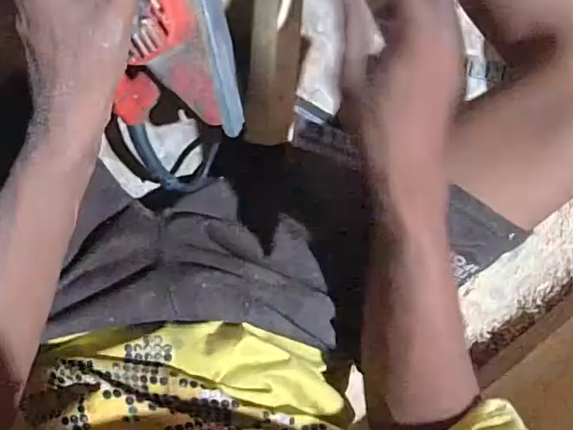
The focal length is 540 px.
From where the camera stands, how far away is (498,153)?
387mm

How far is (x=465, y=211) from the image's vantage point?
1.339 ft

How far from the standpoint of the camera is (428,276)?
1.194 feet

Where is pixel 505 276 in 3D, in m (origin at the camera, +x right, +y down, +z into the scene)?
(0.306, 0.094, 0.706)

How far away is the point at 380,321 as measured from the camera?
0.387 meters

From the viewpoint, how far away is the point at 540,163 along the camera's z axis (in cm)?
38.8

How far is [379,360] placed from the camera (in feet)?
1.290

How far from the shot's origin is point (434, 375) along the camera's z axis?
36.8 centimetres

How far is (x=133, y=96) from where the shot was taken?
411mm

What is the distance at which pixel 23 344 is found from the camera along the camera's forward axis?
11.50 inches
